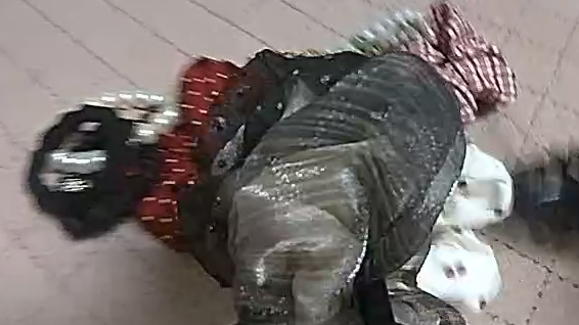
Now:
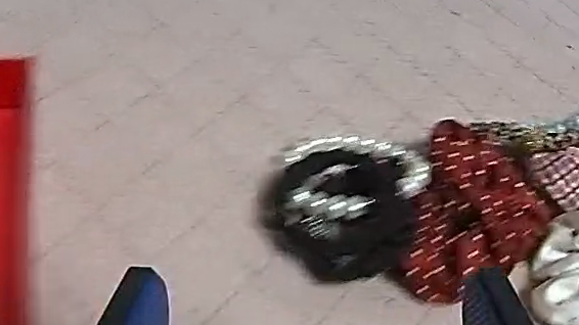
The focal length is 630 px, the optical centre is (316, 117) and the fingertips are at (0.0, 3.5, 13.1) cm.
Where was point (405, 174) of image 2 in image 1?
[147, 121]
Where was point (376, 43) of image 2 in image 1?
out of view
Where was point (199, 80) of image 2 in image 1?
[1, 67]
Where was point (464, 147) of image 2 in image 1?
[218, 84]
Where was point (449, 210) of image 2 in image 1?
[186, 151]
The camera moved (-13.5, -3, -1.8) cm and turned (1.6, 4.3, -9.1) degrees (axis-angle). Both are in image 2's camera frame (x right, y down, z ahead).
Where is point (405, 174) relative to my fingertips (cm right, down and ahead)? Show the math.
In image 1: (147, 121)
Lens distortion: small
Without the rotation = (147, 121) rotated by (-1.6, -4.3, 9.1) degrees = (96, 108)
Parallax in x = 96 − 405 = -309 px
Pixels from centre = 96 − 316 = -220 px
Depth = (focal length × move right − pixels from centre × move ahead) ÷ parallax = (630 × (-13.5) − (-220) × (-1.8)) ÷ (-309) = (-8505 − 396) ÷ (-309) = -8901 ÷ (-309) = 28.8 cm
Right of the camera = (x − centre x) × depth ÷ focal length = (405 − 316) × 28.8 ÷ 630 = 4.1 cm
Down from the camera = (y − centre y) × depth ÷ focal length = (174 − 117) × 28.8 ÷ 630 = 2.6 cm
From the fingertips = (right, down, depth) − fingertips = (4.1, 2.6, 28.8) − (0.0, 3.5, 13.1) = (4.1, -0.9, 15.7) cm
Between the fingers? no
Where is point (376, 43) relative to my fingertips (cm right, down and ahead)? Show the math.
In image 1: out of view, so can't triangulate
Depth ≈ 38.2 cm
Right of the camera = (x − centre x) × depth ÷ focal length = (376 − 316) × 38.2 ÷ 630 = 3.6 cm
Down from the camera = (y − centre y) × depth ÷ focal length = (43 − 117) × 38.2 ÷ 630 = -4.5 cm
From the fingertips = (right, down, depth) − fingertips = (3.6, -4.5, 38.2) − (0.0, 3.5, 13.1) = (3.6, -8.0, 25.1) cm
Between the fingers? no
